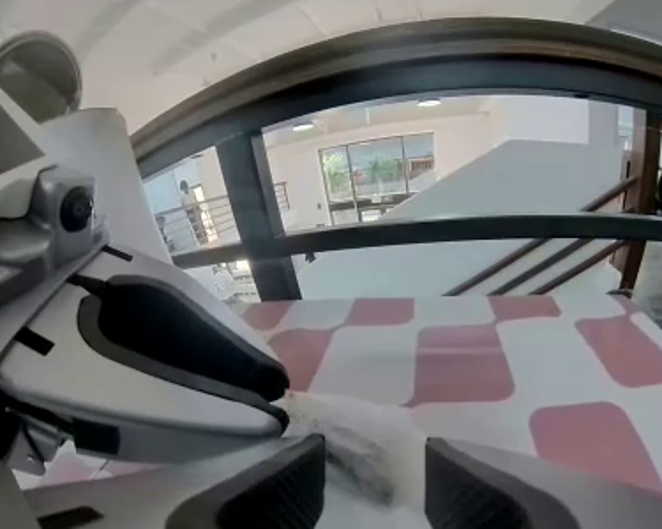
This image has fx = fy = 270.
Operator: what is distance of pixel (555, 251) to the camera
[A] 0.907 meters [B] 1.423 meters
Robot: B
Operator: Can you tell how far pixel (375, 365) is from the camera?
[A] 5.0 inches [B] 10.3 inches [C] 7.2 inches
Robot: C
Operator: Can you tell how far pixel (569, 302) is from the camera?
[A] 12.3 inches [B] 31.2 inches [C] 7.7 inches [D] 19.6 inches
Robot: C
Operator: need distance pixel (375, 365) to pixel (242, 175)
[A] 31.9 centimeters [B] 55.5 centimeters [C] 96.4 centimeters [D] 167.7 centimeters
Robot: A
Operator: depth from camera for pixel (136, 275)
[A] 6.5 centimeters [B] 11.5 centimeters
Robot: B
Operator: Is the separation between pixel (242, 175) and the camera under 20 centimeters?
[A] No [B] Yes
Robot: A
